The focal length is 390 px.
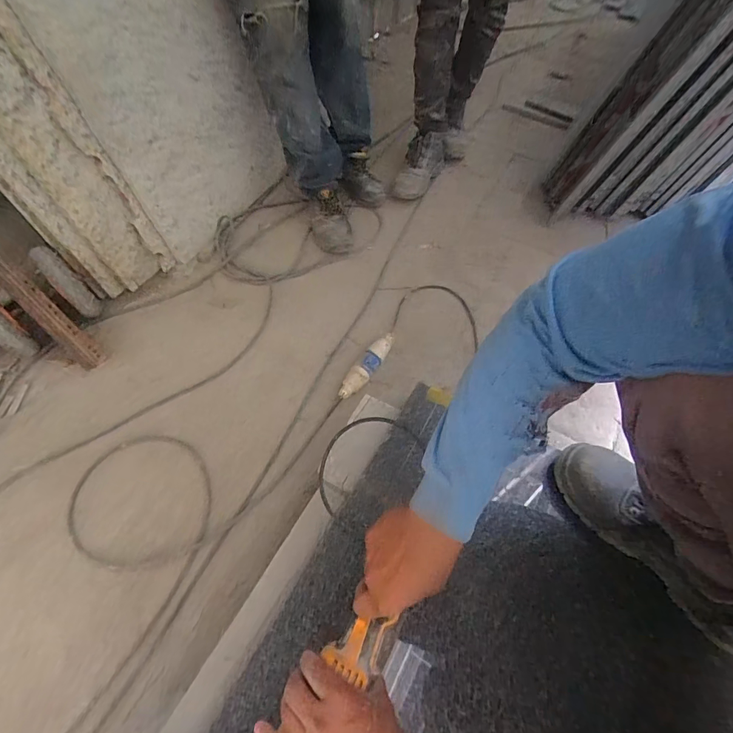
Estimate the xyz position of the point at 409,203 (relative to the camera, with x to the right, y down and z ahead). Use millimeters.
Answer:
(142, -534, 1278)

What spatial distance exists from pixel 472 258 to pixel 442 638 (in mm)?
953

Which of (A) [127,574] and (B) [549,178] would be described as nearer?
(A) [127,574]

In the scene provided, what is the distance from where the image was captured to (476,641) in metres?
0.504

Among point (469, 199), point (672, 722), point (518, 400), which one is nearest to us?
point (518, 400)

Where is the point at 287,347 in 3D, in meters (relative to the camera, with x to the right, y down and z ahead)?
(-0.198, -0.048, 0.984)

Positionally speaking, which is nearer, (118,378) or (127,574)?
(127,574)

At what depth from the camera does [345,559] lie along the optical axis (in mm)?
549

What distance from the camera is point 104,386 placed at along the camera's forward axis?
3.035 ft

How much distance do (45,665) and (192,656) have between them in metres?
0.241

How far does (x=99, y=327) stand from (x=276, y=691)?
0.918 m

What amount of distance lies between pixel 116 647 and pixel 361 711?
53.2 cm

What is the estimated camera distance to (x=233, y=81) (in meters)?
1.076

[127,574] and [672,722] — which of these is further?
[127,574]

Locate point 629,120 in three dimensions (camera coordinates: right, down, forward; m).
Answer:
(0.675, -0.631, 1.001)

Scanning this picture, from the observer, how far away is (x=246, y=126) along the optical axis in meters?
1.187

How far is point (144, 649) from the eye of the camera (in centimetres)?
64.9

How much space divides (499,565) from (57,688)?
2.387 ft

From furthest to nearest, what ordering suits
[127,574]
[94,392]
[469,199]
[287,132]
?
[469,199] > [287,132] > [94,392] > [127,574]

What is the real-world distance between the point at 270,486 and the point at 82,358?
0.578m

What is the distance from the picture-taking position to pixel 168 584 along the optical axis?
2.290ft

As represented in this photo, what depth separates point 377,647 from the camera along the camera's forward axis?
0.399 meters

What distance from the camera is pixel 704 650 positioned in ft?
1.640
